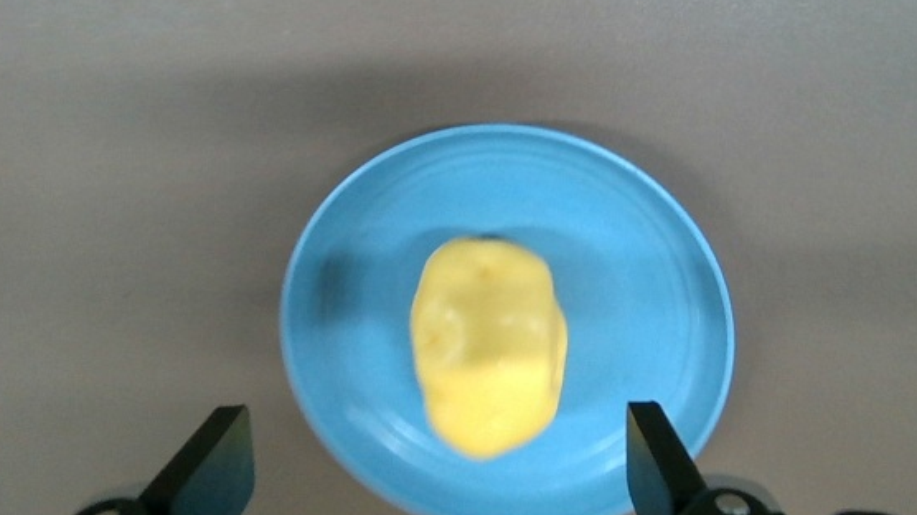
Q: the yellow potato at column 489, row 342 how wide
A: Around 6.2 cm.
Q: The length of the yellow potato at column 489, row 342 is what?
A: Around 8.8 cm.
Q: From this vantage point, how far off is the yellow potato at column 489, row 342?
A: Around 23.7 cm.
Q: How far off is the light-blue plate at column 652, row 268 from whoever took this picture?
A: Around 27.0 cm.
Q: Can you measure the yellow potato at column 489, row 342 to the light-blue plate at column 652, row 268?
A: Around 8.0 cm.
